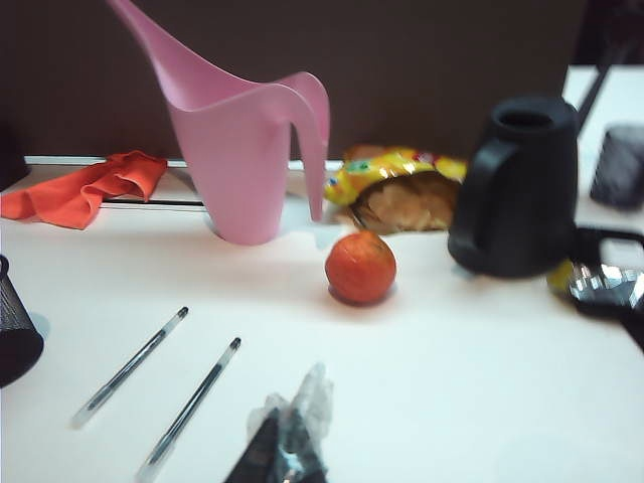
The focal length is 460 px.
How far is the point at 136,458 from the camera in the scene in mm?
352

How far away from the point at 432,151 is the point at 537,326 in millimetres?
350

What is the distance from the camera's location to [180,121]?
0.50m

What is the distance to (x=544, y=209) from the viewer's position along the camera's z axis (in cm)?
46.9

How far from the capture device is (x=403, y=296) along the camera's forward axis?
1.615 ft

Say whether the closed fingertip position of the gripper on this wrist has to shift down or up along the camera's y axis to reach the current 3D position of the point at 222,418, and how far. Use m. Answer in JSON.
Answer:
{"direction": "down", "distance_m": 0.109}

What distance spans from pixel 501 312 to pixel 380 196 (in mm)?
225

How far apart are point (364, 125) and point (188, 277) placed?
35.2cm

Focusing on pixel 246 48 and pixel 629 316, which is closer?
pixel 629 316

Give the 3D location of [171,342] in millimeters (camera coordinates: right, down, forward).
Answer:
(-154, 101, 453)

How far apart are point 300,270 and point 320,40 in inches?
12.99

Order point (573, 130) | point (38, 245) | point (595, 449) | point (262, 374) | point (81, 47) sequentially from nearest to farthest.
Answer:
point (595, 449) → point (262, 374) → point (573, 130) → point (38, 245) → point (81, 47)

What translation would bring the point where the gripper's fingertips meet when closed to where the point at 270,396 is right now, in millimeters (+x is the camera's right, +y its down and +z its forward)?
(-40, 97, 296)

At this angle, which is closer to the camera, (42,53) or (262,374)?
(262,374)

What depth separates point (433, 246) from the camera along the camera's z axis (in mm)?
570

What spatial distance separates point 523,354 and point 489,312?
0.06 meters

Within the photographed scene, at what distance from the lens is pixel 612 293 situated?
44.7 cm

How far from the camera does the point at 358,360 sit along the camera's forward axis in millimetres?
420

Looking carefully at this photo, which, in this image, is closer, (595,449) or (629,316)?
(595,449)

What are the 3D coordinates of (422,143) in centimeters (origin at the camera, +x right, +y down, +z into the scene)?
(14.6, -14.9, 70.8)

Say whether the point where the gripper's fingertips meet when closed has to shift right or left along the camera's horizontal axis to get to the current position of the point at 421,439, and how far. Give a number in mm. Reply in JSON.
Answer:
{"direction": "right", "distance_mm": 80}

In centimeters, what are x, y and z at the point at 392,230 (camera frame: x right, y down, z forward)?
(8.6, -1.2, 60.4)

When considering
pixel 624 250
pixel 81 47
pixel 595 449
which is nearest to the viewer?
pixel 595 449

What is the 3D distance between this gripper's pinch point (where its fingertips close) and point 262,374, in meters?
0.33

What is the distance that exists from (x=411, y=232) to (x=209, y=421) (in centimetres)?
34.3

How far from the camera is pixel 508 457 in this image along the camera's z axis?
0.34 m

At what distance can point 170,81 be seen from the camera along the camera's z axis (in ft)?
1.82
